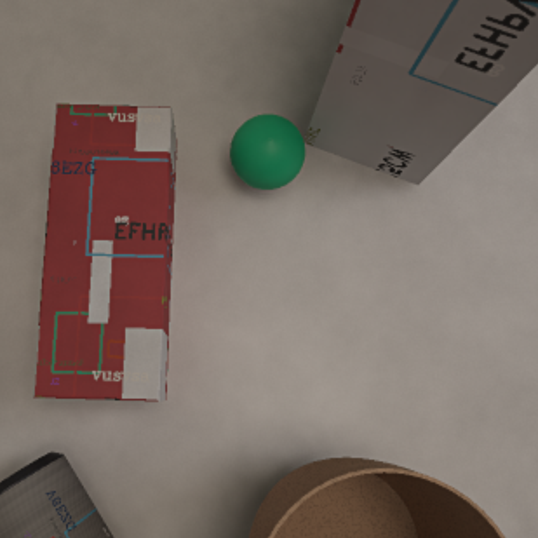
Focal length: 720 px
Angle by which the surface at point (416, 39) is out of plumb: 0 degrees
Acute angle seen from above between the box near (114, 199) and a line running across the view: 89 degrees
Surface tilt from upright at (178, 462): 90 degrees
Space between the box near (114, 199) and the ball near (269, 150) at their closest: 3 centimeters
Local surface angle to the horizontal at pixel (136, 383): 0 degrees
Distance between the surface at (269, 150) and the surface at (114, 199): 8 centimeters
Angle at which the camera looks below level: 79 degrees
